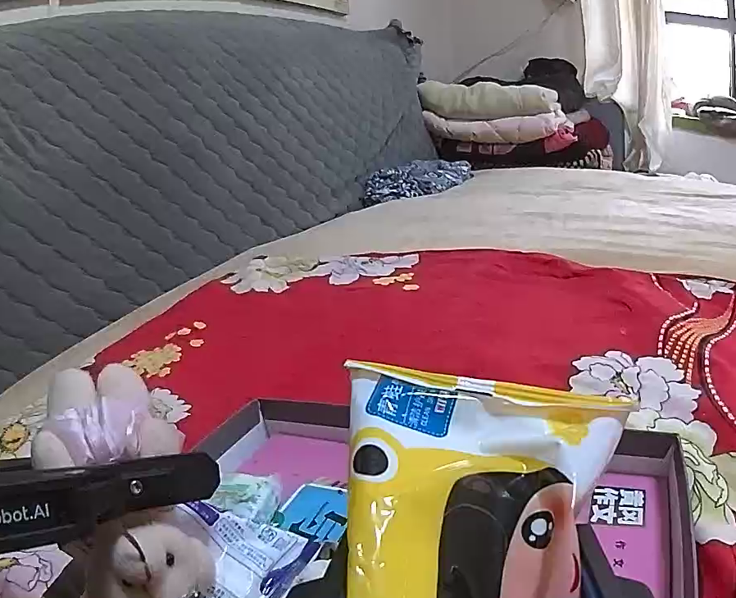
In this picture, how far from the camera is the point at (580, 30)? (in mm)
around 2264 millimeters

In this picture, how far from the camera is the point at (724, 500)? (in mm)
around 214 millimeters

In this picture, how far from the camera is the point at (224, 144)? (in mm)
around 993 millimeters

In this picture, how far from the camera is the point at (710, 75)? (in mm)
around 2529 millimeters

